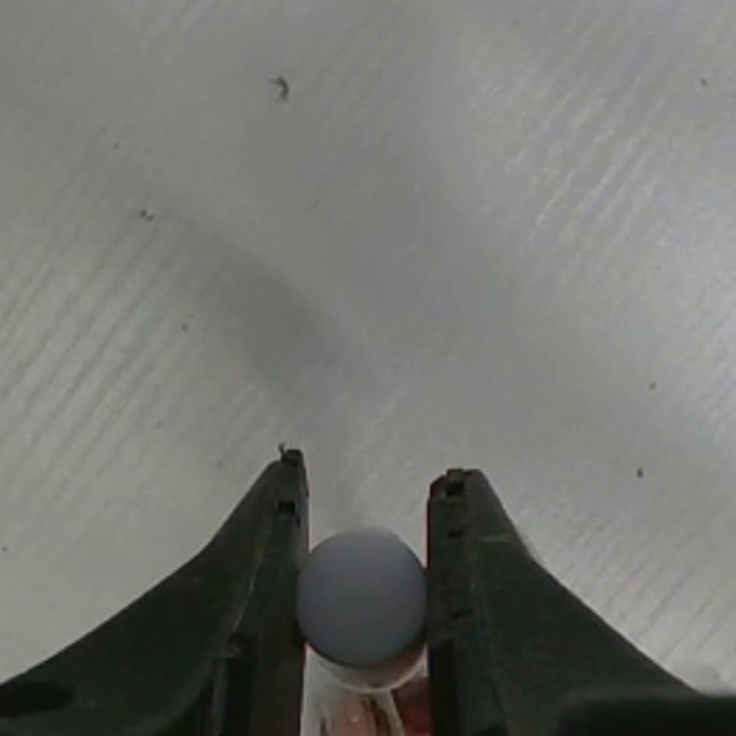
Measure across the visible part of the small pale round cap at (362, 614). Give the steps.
Actual span ≈ 1.5 cm
Edges: (362, 529), (362, 667)
Span in the image = 667 − 529 = 138 px
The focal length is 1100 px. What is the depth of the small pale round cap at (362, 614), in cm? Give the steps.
Distance = focal length × actual span / span in the image = 1100 × 1.5 / 138 = 12.0 cm
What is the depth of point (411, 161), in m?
0.172
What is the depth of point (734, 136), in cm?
17.5
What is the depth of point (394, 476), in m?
0.185
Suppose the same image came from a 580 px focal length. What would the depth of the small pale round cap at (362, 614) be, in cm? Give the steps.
Distance = focal length × actual span / span in the image = 580 × 1.5 / 138 = 6.3 cm
